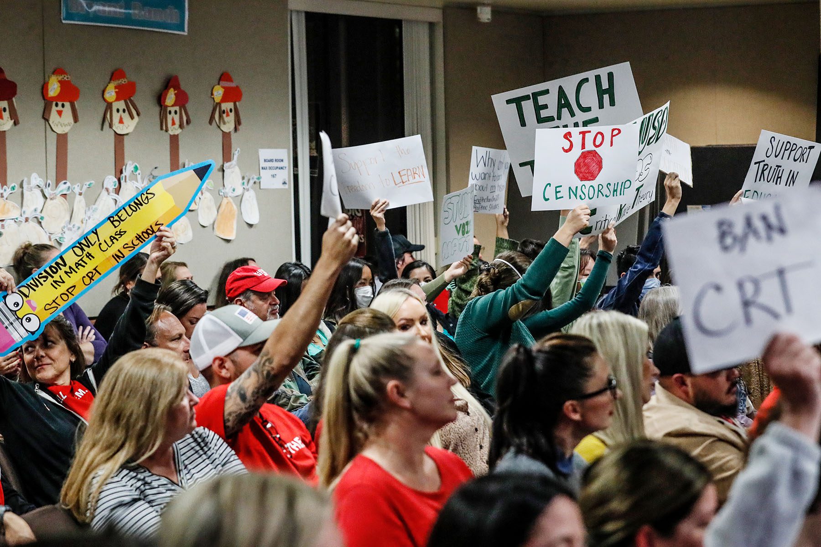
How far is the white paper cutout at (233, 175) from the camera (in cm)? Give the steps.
Endpoints: (237, 148), (237, 196)
Physical span ≈ 39.1 cm
Span in pixels = 196 - 148 = 48 px
Focal length ≈ 1910 px
Distance from the camera = focal length × physical span / span in pixels = 1910 × 39.1 / 48 = 1555.9 cm
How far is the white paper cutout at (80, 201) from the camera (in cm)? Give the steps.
Endpoints: (88, 181), (77, 226)
Physical span ≈ 33.4 cm
Span in pixels = √((88 - 77)² + (226 - 181)²) = 46 px
Distance from the camera = focal length × physical span / span in pixels = 1910 × 33.4 / 46 = 1386.8 cm
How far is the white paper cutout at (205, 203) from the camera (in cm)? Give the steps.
Endpoints: (206, 180), (209, 225)
Physical span ≈ 35.6 cm
Span in pixels = √((209 - 206)² + (225 - 180)²) = 45 px
Distance from the camera = focal length × physical span / span in pixels = 1910 × 35.6 / 45 = 1511.0 cm
